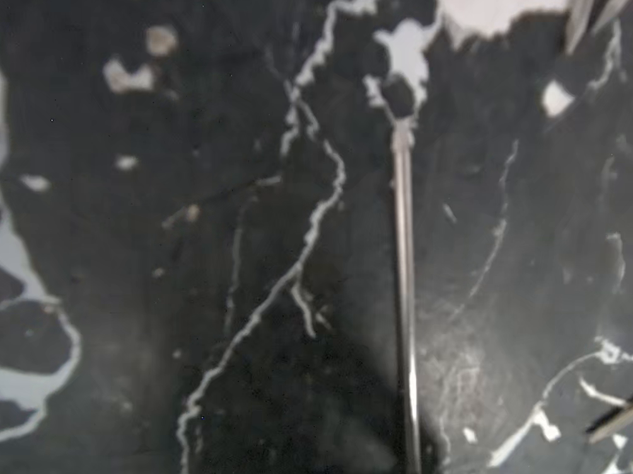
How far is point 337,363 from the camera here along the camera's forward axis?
0.280 ft

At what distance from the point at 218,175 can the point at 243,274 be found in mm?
17

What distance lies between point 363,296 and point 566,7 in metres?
0.064

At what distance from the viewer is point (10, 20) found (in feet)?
0.241

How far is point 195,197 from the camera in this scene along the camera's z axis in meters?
0.079

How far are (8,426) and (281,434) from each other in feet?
0.154

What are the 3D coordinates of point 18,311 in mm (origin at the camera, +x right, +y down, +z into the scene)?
(-48, 12, 81)

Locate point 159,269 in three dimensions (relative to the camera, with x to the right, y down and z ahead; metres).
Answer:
(-0.026, 0.006, 0.080)

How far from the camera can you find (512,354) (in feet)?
0.286

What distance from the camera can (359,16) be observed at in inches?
2.94

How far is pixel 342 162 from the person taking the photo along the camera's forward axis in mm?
79

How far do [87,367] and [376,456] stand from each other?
5.8 centimetres

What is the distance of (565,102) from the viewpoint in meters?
0.078

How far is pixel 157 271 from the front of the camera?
0.081 m

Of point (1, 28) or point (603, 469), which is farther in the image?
point (603, 469)

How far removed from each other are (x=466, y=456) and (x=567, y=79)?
80 mm

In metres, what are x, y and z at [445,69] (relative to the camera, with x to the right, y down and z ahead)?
(0.024, -0.028, 0.076)

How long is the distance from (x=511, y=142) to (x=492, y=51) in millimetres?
16

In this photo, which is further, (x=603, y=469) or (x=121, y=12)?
(x=603, y=469)

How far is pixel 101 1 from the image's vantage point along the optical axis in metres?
0.073
